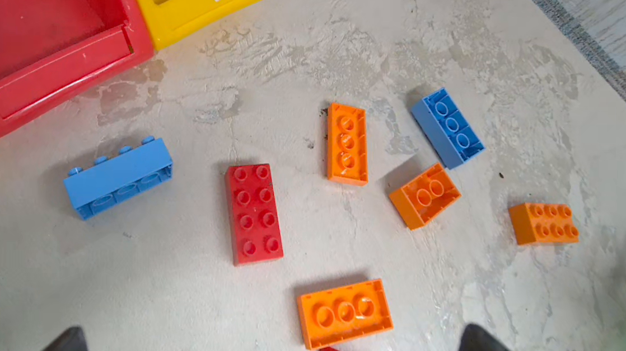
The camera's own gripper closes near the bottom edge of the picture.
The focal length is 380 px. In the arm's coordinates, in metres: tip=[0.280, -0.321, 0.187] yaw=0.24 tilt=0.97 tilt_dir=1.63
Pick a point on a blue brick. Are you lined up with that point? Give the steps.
Blue brick: at (123, 176)
Going straight down, the gripper lands at: (207, 337)
Offset right in the image ~ -0.062 m
Offset up in the image ~ 0.083 m
Image right, in the arm's axes = (cos(yaw), sin(yaw)) = (cos(0.24), sin(0.24)) = (0.971, 0.238)
Image up, in the arm's axes = (-sin(yaw), cos(yaw)) = (-0.238, 0.971)
Move = offset right * image right + offset up * image up = -0.062 * (0.971, 0.238) + 0.083 * (-0.238, 0.971) = (-0.080, 0.066) m
Goal = tip + move = (0.280, -0.321) + (-0.080, 0.066) = (0.200, -0.255) m
Length of the move = sqrt((-0.080)**2 + 0.066**2) = 0.104 m
Lined up (within 0.02 m)? 0.104 >= 0.02, so no
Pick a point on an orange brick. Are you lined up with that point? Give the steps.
Orange brick: at (541, 220)
Going straight down, the gripper lands at: (207, 337)
Offset right in the image ~ 0.278 m
Offset up in the image ~ 0.082 m
Image right, in the arm's axes = (cos(yaw), sin(yaw)) = (cos(0.24), sin(0.24)) = (0.971, 0.238)
Image up, in the arm's axes = (-sin(yaw), cos(yaw)) = (-0.238, 0.971)
Move = offset right * image right + offset up * image up = 0.278 * (0.971, 0.238) + 0.082 * (-0.238, 0.971) = (0.250, 0.146) m
Goal = tip + move = (0.280, -0.321) + (0.250, 0.146) = (0.530, -0.175) m
Length of the move = sqrt(0.250**2 + 0.146**2) = 0.290 m
Lined up (within 0.02 m)? 0.290 >= 0.02, so no
